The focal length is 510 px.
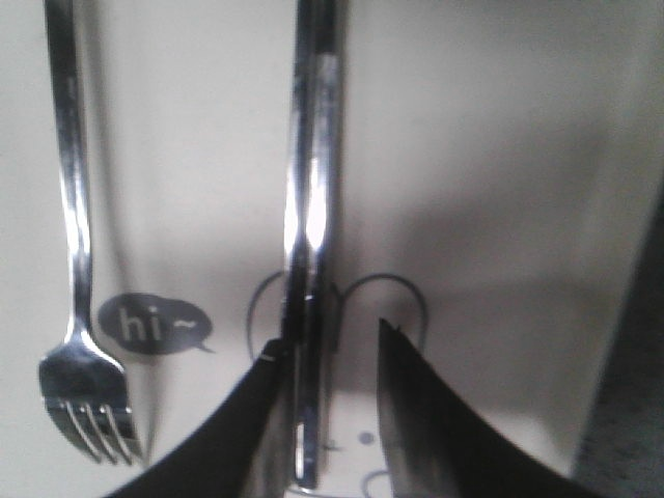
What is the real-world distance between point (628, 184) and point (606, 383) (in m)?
0.05

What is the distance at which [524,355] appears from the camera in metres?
0.13

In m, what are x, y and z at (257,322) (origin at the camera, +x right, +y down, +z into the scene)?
(-0.020, 0.023, 0.141)

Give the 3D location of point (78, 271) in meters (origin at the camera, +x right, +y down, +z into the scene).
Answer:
(-0.067, 0.009, 0.137)

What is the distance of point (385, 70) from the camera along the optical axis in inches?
4.70

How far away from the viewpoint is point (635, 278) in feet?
0.42

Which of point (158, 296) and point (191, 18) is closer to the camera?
point (191, 18)

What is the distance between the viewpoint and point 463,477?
2.53 inches

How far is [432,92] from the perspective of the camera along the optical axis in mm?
119

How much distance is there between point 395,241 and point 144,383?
0.08 m

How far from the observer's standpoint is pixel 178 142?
130 mm

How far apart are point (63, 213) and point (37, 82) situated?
0.03 metres

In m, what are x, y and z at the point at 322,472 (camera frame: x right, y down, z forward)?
(-0.002, 0.069, 0.151)

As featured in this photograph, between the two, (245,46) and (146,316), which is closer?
(245,46)

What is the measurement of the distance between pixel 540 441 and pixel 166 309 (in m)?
0.11

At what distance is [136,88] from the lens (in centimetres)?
12.7

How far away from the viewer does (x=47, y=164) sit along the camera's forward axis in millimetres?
135

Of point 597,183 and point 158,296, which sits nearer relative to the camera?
point 597,183

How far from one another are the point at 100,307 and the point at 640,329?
14.4 cm

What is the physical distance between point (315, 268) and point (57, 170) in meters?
0.07

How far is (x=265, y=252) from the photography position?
135mm
